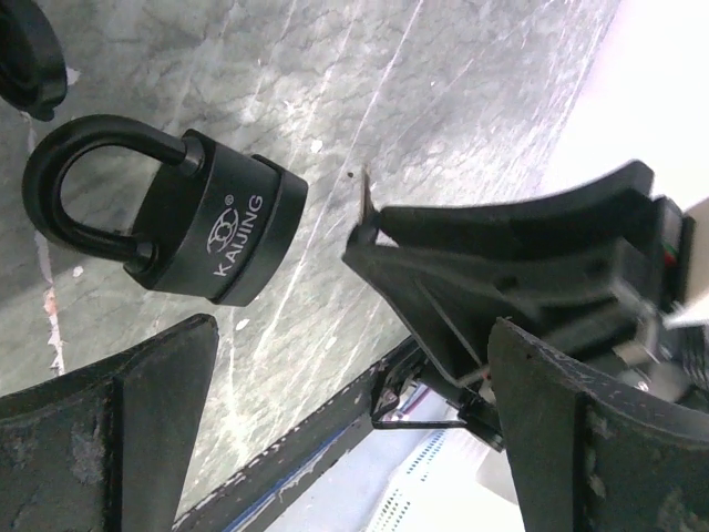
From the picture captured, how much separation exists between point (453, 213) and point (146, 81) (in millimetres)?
133

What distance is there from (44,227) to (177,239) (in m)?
0.04

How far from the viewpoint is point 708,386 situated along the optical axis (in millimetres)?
170

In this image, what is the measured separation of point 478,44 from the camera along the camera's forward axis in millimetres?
299

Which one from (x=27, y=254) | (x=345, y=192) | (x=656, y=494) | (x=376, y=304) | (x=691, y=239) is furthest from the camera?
(x=376, y=304)

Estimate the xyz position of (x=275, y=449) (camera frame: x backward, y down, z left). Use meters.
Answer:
(-0.353, 0.135, 0.058)

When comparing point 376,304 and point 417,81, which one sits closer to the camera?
point 417,81

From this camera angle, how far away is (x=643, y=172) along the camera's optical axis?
6.88 inches

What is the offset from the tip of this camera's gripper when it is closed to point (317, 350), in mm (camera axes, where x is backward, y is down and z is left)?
(-179, 40, 24)

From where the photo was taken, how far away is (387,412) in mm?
509

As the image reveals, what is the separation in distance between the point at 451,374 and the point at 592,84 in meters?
0.55

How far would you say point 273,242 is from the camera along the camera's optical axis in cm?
18.0

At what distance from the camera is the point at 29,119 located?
0.12 metres

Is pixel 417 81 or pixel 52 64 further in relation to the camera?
pixel 417 81

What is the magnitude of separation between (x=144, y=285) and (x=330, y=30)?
12.2 centimetres

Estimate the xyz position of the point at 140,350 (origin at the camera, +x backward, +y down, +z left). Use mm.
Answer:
(-109, 19, 48)

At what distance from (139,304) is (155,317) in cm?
1.2

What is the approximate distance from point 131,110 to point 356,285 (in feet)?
0.67

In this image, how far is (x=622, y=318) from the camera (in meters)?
0.15

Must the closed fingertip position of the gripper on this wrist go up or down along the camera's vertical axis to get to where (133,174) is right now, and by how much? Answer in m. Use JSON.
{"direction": "up", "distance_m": 0.048}

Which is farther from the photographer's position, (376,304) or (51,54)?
(376,304)

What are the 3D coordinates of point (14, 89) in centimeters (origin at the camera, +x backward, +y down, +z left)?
(-10.2, -3.7, 7.1)

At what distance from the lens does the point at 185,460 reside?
0.13 m

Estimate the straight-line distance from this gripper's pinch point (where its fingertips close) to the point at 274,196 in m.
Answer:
0.06

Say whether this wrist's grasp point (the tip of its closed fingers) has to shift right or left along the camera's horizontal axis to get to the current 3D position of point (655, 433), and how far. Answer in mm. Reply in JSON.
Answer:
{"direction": "right", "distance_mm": 42}

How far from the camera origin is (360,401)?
0.46m

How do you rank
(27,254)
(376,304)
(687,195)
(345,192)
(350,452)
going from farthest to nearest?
(687,195)
(350,452)
(376,304)
(345,192)
(27,254)
